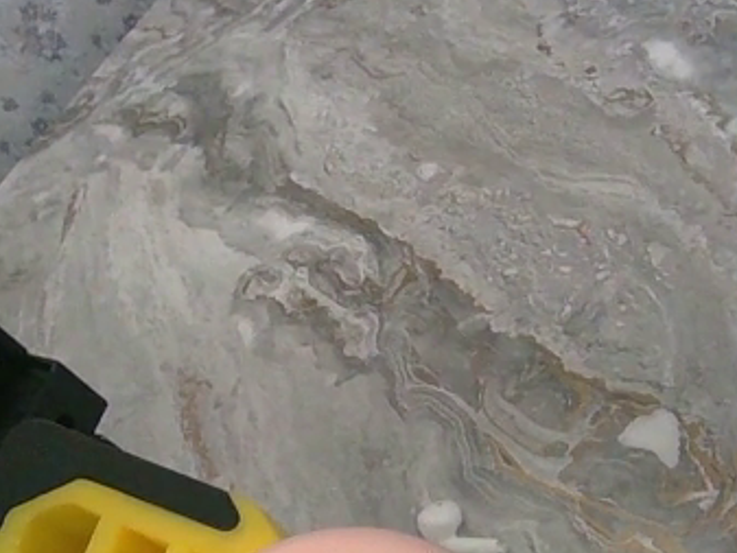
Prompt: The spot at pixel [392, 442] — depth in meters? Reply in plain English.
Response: In this image, the depth of the spot at pixel [392, 442] is roughly 0.333 m.

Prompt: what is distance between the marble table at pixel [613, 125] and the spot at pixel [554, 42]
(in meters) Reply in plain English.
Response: The real-world distance between the marble table at pixel [613, 125] and the spot at pixel [554, 42] is approximately 0.070 m.

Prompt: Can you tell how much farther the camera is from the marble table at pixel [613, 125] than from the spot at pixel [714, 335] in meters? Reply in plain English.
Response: Relative to the camera, the marble table at pixel [613, 125] is deeper than the spot at pixel [714, 335] by 0.079 m.

